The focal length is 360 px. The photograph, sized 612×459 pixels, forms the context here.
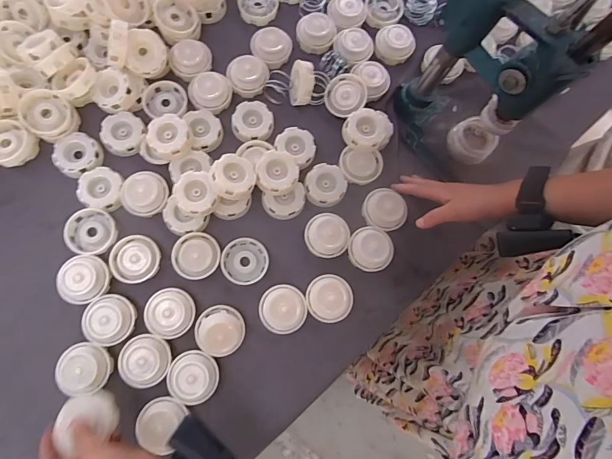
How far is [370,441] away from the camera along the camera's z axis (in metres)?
1.324

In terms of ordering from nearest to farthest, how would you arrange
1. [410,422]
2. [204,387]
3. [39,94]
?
[204,387]
[39,94]
[410,422]

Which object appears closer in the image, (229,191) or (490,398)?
(490,398)

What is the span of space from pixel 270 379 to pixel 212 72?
0.485 metres

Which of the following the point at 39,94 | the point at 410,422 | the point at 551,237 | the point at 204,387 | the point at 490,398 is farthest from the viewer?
the point at 410,422

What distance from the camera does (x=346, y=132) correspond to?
0.552m

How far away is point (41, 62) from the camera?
19.59 inches

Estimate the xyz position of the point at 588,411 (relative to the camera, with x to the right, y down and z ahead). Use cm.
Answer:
(15.4, 10.0, 20.5)

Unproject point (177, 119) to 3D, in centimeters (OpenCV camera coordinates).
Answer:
(-19.4, -16.6, 52.2)

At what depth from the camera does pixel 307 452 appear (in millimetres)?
1308

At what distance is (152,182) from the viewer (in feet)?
1.676

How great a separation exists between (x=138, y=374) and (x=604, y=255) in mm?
502

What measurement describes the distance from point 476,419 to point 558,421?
8.5 centimetres

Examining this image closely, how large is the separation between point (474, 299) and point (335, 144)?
0.335 m

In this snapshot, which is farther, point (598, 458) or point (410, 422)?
point (410, 422)

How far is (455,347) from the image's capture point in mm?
555

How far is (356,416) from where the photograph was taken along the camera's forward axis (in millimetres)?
1360

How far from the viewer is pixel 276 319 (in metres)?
0.488

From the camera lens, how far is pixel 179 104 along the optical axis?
0.567m

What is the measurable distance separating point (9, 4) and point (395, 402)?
93.3 cm

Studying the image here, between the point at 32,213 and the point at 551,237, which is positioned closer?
the point at 551,237

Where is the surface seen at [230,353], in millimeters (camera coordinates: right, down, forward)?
(-105, 170, 483)

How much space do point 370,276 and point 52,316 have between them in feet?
1.545
